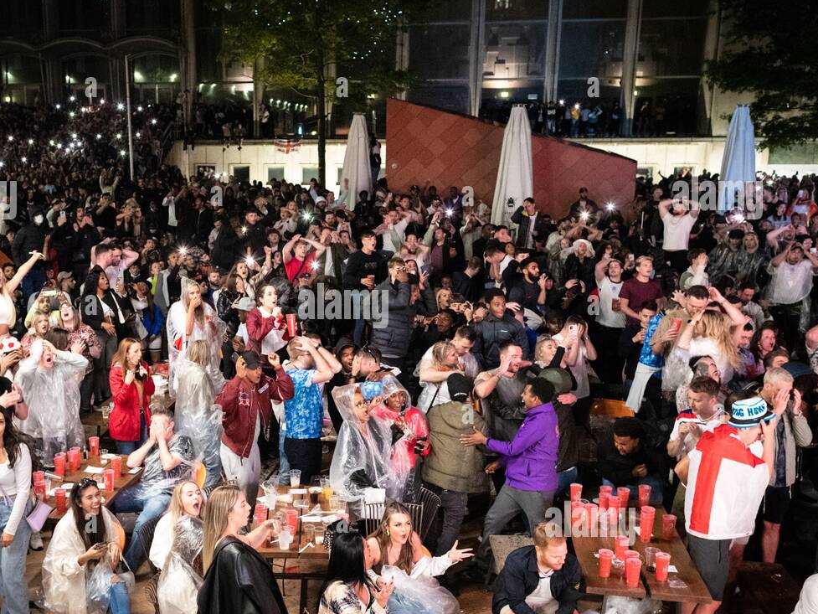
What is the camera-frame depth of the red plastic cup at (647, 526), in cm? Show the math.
Opposite edges: (648, 505), (644, 542)
Actual span across the line of sight: about 22.8 cm
Span in the image = sqrt((648 - 644)^2 + (542 - 505)^2) = 37 px
Focal length: about 850 px
Depth = focal length * actual span / span in the image = 850 * 22.8 / 37 = 523.8 cm
